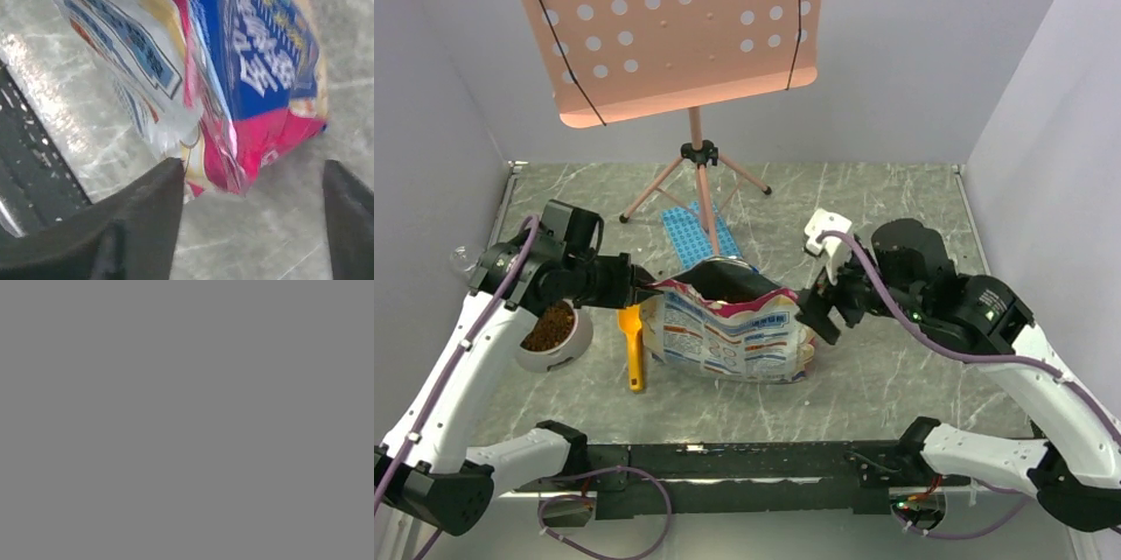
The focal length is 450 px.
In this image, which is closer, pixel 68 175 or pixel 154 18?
pixel 154 18

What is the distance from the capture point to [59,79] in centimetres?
44.7

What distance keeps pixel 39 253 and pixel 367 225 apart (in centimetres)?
5.9

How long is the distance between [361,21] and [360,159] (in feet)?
0.461

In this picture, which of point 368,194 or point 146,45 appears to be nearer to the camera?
point 368,194

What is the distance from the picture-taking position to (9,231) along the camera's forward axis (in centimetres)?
44.5

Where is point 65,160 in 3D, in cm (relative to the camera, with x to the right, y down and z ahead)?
(-11.1, 1.8, 44.8)

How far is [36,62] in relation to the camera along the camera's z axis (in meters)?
0.449

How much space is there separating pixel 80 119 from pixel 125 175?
0.225 ft

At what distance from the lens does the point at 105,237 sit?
0.087 meters

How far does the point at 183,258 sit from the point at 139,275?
13.60 inches

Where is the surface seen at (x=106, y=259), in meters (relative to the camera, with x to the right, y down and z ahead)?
(-0.014, 0.021, 0.083)

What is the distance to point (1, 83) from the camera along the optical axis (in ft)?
1.476

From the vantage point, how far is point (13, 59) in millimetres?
451

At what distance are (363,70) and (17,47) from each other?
0.337m

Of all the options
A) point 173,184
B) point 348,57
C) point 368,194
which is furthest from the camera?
point 348,57

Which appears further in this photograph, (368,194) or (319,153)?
(319,153)

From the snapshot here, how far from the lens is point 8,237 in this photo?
0.444 metres

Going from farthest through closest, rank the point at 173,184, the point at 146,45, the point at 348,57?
the point at 348,57, the point at 146,45, the point at 173,184

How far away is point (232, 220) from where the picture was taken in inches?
17.09

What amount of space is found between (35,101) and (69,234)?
0.381 m

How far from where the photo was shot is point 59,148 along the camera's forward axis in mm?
447

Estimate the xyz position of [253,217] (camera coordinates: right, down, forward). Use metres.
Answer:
(0.065, 0.074, 0.433)
